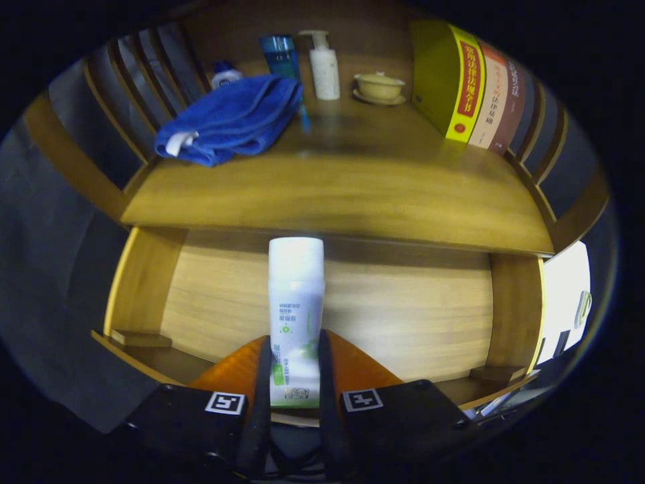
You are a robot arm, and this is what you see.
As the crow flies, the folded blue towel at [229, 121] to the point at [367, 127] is 17 cm.
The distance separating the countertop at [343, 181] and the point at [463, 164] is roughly 16 cm.
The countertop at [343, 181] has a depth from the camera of 20 cm.
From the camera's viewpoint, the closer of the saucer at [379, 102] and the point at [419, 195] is the point at [419, 195].
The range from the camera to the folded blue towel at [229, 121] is 18 cm.
